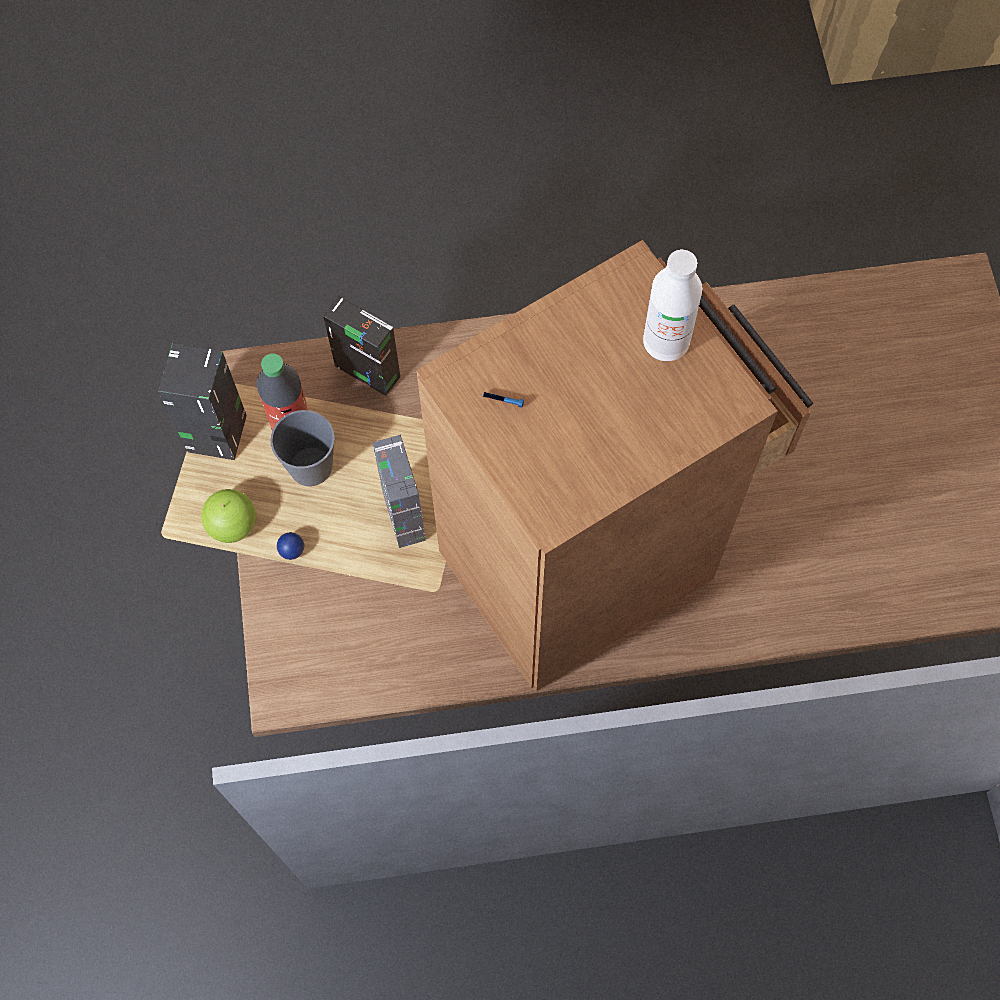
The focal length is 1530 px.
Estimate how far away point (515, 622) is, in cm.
196.8
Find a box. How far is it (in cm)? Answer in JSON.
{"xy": [399, 490], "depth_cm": 205.2}
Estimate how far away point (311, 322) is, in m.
3.047
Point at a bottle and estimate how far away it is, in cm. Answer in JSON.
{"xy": [673, 307], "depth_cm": 158.3}
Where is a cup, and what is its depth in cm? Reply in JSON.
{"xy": [304, 446], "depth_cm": 226.5}
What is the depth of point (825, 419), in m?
2.287
